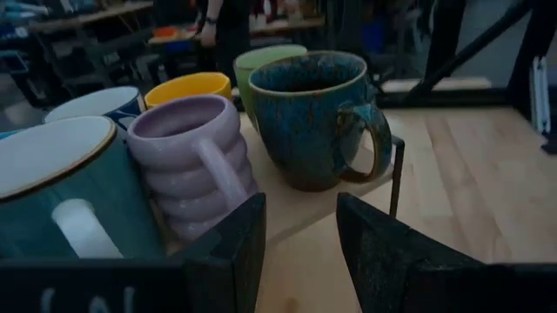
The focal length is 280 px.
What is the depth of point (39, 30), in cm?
313.8
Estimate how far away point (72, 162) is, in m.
0.154
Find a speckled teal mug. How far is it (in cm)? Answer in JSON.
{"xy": [310, 113], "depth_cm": 20.5}
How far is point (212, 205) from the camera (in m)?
0.208
